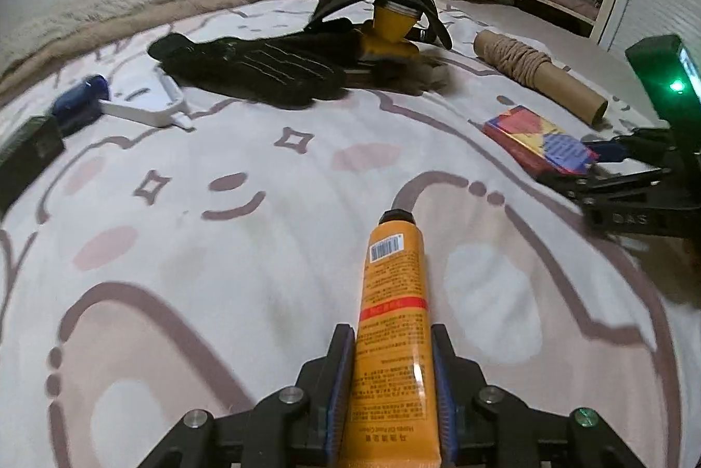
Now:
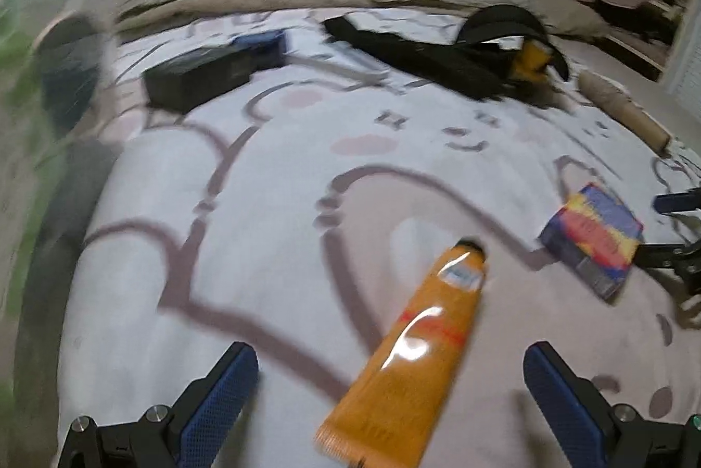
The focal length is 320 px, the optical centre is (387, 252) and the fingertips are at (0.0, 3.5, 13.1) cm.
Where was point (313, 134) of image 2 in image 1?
[67, 239]
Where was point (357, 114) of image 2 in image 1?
[119, 189]
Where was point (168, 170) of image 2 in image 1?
out of view
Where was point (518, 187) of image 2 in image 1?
[289, 286]
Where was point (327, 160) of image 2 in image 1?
[65, 285]
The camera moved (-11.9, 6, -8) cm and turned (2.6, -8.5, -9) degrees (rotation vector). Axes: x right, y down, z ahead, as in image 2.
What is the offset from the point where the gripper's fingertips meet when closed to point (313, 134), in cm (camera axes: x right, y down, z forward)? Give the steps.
Same point in image 1: (67, 239)
Lens distortion: too large to triangulate
Depth: about 23.3 cm
Right of the camera: about -5.7 cm
Down from the camera: about -9.2 cm
Offset = (right, down, depth) - fingertips = (-5.7, -9.2, 23.3) - (0.0, 3.5, 13.1) = (-5.7, -12.7, 10.2) cm
Between the fingers? no
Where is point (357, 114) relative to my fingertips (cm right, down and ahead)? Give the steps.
Same point in image 1: (119, 189)
Lens distortion: too large to triangulate
Depth: about 25.9 cm
Right of the camera: about -2.6 cm
Down from the camera: about -11.9 cm
Offset = (right, down, depth) - fingertips = (-2.6, -11.9, 25.9) - (0.0, 3.5, 13.1) = (-2.6, -15.4, 12.8) cm
Between the fingers? no
